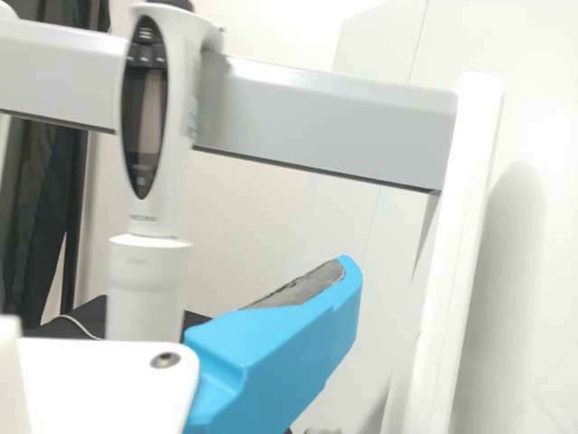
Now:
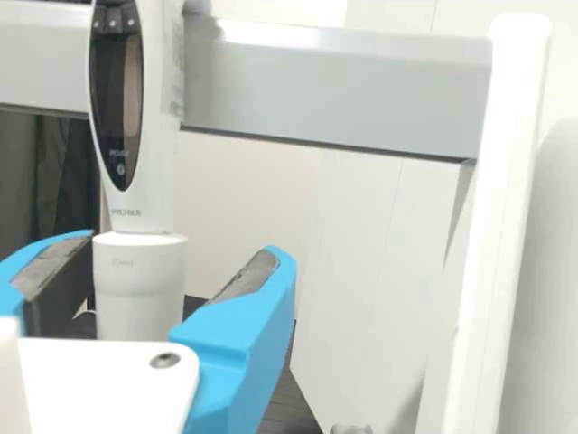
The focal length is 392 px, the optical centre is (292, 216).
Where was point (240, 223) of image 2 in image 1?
[222, 235]
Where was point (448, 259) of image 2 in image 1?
[414, 274]
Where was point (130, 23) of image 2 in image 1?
[159, 59]
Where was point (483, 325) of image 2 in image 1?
[440, 330]
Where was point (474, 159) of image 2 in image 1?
[439, 190]
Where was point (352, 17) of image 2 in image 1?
[342, 53]
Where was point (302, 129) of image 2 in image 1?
[296, 155]
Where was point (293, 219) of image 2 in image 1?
[275, 234]
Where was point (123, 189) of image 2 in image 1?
[142, 198]
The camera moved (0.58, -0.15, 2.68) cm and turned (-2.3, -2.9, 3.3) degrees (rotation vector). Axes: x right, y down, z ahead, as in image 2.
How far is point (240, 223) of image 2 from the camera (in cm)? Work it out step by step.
Same point in image 1: (222, 235)
Lens distortion: small
Corrected for the turn = (222, 235) rotated by (2.3, 2.9, -3.3) degrees = (243, 223)
Shift in x = 243 - 240 = 3 px, too small to triangulate
Depth: about 109.3 cm
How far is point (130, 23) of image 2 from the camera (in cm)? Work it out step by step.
Same point in image 1: (159, 59)
Lens distortion: small
Corrected for the turn = (159, 59) rotated by (2.3, 2.9, -3.3) degrees = (170, 51)
Shift in x = 170 - 130 = 40 px
Pixels from centre = 170 - 292 = -122 px
Depth = (focal length * move right - pixels from centre * move ahead) / shift = (392 * 0.58 - (-122) * 2.68) / 40 = (227.36 - (-326.96)) / 40 = 554.32 / 40 = 13.9 cm
